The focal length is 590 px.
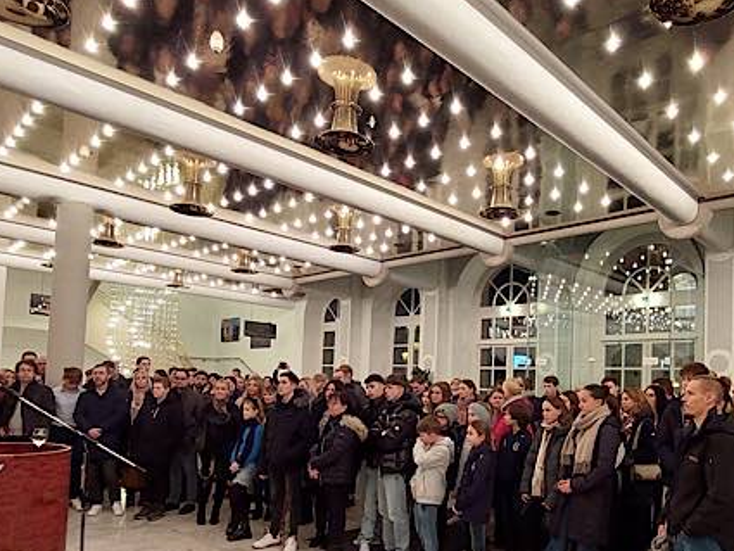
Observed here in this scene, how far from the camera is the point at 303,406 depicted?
18.2 feet

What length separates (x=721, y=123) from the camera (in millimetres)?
5702

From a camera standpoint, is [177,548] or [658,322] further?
[658,322]

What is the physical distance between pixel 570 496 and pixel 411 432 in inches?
61.8

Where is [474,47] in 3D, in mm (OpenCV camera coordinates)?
(743, -1471, 4116)

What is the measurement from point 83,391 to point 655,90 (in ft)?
21.7

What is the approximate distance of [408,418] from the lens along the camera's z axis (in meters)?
4.94

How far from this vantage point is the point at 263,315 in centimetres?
2176

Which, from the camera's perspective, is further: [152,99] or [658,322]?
[658,322]

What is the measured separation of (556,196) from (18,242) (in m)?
10.9

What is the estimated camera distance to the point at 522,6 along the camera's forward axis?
4.16 meters

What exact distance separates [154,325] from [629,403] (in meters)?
18.5

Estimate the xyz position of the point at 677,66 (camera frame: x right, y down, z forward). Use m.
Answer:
(2.56, -1.68, 4.80)

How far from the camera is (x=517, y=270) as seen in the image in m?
12.6

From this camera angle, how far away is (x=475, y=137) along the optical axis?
6660mm

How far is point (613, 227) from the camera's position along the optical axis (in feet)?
29.8

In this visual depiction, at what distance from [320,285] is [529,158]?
394 inches

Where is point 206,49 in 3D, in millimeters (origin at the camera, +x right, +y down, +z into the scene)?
(-1206, -1733, 5288)

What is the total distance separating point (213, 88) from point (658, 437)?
5011 millimetres

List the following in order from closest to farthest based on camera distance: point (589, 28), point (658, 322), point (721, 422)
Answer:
point (721, 422), point (589, 28), point (658, 322)

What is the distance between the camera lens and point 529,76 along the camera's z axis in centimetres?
455

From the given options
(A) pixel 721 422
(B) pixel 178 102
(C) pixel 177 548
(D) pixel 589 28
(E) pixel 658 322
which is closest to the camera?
(A) pixel 721 422

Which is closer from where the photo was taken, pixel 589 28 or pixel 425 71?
pixel 589 28
